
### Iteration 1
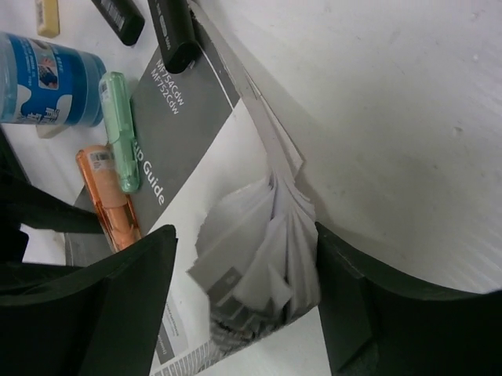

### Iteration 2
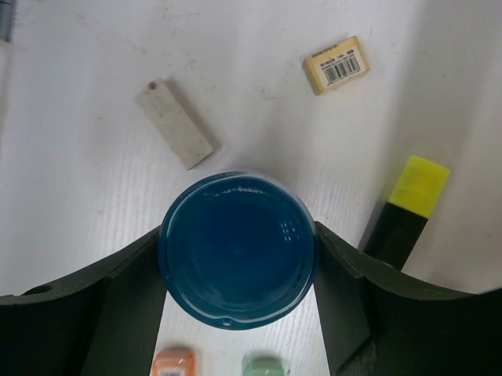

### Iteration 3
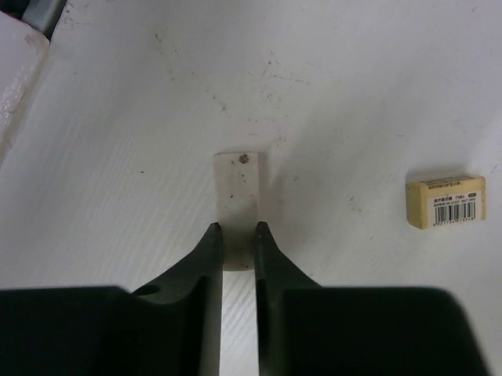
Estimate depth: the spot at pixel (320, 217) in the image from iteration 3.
~15.5 cm
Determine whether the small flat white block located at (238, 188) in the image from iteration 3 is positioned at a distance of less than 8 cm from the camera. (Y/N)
N
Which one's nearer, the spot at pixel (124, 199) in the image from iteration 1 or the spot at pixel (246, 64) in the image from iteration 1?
The spot at pixel (246, 64) in the image from iteration 1
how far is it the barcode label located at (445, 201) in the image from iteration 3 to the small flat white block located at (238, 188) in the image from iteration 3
~9.7 cm
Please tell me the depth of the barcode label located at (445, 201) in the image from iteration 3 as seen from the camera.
~14.4 cm
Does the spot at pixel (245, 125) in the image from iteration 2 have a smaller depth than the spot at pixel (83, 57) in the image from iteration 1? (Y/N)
Y
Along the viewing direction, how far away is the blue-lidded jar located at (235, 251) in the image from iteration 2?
~12.1 cm
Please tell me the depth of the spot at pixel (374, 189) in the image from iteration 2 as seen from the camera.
~19.8 cm
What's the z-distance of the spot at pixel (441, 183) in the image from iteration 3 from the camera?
~14.4 cm
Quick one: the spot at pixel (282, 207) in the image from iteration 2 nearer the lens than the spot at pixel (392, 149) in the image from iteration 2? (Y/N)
Y
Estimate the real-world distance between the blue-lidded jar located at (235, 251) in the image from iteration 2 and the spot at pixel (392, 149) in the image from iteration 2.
~13.1 cm
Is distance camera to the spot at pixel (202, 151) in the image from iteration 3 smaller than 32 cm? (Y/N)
Y
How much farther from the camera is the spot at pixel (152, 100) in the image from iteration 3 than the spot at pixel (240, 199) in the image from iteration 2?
2.1 cm
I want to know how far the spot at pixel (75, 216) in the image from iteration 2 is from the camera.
~19.7 cm
